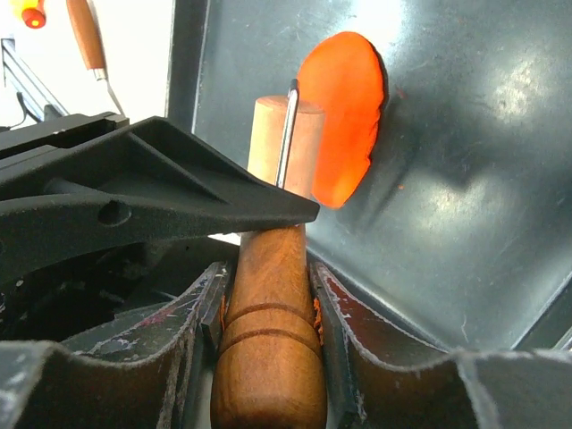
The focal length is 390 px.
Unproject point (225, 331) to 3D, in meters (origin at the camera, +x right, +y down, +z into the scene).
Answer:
(-0.018, 0.034, 0.112)

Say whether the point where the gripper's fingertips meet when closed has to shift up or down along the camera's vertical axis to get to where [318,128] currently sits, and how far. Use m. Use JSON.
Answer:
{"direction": "up", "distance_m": 0.064}

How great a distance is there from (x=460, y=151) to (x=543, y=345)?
0.364 feet

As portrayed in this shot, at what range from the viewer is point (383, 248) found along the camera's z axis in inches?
10.50

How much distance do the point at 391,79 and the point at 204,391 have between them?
20.5 cm

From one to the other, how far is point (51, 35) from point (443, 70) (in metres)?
0.570

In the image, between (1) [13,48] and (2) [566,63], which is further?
(1) [13,48]

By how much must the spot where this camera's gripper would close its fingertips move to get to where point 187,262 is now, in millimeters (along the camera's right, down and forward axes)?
(-36, -1, 14)

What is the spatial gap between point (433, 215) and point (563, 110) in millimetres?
84

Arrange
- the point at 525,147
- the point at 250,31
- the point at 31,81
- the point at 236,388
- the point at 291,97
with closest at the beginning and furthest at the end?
the point at 236,388, the point at 291,97, the point at 525,147, the point at 250,31, the point at 31,81

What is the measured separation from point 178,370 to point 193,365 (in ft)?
0.042

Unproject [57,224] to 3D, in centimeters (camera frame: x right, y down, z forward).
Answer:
(-6.0, 0.3, 10.1)

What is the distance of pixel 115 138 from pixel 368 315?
0.104m

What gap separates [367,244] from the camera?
0.901ft

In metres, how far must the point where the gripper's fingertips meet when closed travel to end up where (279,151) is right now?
0.062

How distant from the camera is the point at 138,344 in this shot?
0.072 m

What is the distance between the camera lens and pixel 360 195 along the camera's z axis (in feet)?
0.882

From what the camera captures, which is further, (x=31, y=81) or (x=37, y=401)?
(x=31, y=81)

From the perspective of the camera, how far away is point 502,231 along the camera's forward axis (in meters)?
0.213

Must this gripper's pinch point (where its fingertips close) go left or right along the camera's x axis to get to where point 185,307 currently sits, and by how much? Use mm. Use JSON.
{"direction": "left", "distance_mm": 19}

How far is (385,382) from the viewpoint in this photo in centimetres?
5.1

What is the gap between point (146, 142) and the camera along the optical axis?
0.144 m

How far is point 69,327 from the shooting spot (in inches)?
5.11

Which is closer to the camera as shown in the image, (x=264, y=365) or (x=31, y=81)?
(x=264, y=365)

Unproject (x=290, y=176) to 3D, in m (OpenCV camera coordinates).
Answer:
(0.002, -0.019, 0.190)

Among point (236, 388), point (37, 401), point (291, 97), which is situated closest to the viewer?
point (37, 401)

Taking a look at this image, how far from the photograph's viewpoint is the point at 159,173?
0.472 ft
